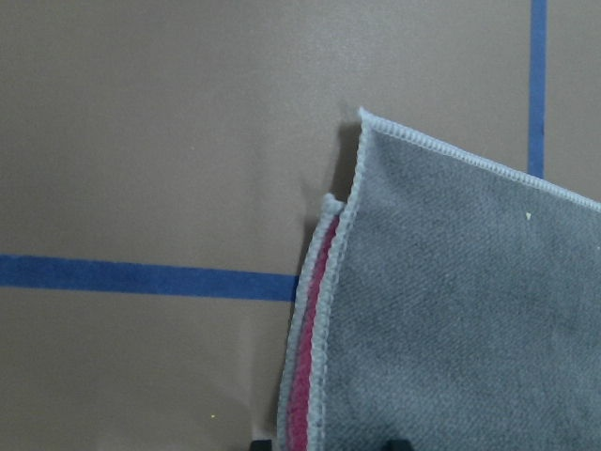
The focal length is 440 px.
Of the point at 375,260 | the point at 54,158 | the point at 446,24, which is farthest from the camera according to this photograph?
the point at 446,24

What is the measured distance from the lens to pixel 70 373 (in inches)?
5.55

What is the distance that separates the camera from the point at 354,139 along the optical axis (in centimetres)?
17.7

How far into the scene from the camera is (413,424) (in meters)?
0.165

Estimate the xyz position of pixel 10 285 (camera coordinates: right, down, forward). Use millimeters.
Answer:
(-91, 18, 137)

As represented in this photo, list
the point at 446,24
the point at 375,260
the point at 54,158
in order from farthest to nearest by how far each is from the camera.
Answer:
the point at 446,24
the point at 375,260
the point at 54,158

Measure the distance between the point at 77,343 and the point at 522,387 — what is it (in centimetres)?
17.8

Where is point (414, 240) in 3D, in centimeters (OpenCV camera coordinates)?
(4.6, 0.5, 17.6)

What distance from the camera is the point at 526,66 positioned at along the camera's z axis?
209mm

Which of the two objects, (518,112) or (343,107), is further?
(518,112)

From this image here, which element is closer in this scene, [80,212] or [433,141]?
[80,212]

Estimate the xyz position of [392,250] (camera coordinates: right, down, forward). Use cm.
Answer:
(3.7, 0.9, 17.3)

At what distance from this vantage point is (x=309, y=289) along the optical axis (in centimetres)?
16.5

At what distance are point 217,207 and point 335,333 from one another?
6.4cm

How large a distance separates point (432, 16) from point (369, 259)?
4.43 inches

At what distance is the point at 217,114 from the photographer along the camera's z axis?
16.0 cm

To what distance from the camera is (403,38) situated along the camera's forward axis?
0.187 meters

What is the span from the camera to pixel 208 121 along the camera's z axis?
15.9 centimetres

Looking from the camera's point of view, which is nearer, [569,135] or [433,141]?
[433,141]

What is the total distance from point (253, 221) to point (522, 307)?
0.126 meters

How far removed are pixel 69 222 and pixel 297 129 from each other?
87 millimetres

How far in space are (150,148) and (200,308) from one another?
59 mm

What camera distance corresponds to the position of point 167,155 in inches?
6.05
